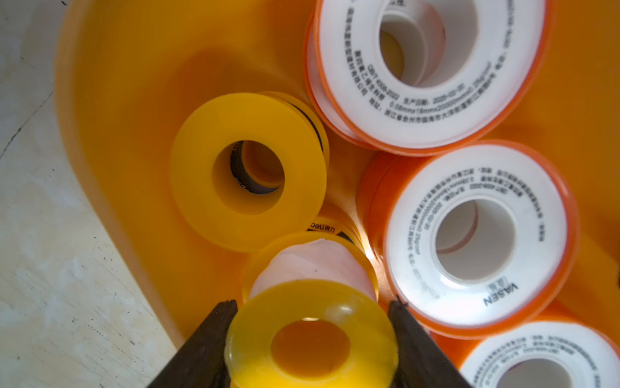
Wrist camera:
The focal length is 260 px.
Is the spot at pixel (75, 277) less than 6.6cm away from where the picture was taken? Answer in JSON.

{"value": false}

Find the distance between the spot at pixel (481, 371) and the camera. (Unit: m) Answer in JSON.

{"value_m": 0.113}

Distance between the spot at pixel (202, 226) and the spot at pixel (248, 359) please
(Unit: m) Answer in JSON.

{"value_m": 0.044}

